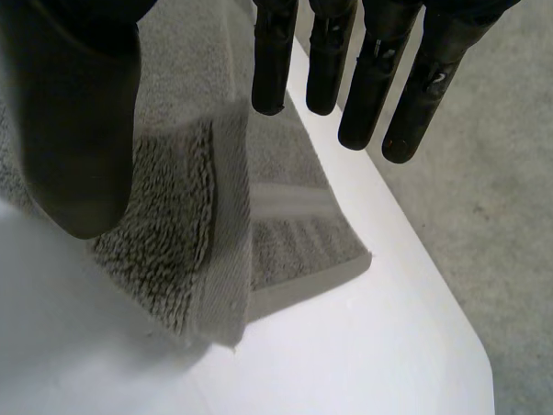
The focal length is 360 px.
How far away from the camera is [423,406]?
1.206 ft

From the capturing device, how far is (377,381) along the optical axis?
1.068ft

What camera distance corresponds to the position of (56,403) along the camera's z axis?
137mm

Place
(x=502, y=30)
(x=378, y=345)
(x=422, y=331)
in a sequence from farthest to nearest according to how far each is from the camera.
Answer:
1. (x=502, y=30)
2. (x=422, y=331)
3. (x=378, y=345)

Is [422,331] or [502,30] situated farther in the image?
[502,30]

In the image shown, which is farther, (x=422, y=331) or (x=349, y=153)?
(x=349, y=153)

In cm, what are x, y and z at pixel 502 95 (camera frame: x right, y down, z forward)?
(33.9, -16.9, 54.5)

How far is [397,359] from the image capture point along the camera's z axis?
37.5cm

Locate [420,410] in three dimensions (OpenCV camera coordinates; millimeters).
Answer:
(141, 200, 358)

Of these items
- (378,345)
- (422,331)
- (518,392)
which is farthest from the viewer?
(518,392)

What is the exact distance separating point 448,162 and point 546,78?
0.558 feet

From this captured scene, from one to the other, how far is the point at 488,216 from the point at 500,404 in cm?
33.6

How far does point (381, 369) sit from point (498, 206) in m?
0.377

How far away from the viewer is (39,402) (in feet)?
0.438

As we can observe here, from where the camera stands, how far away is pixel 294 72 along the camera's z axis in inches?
22.85

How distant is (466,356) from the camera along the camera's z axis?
53.7 centimetres

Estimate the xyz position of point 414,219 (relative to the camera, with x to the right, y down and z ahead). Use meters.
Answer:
(0.243, 0.022, 0.641)

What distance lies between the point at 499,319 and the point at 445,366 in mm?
220

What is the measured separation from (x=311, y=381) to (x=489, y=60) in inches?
21.06

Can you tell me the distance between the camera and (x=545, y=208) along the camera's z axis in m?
0.549

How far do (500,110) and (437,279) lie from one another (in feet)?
0.929

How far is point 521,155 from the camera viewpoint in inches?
21.60

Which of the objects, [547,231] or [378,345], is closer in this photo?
[378,345]
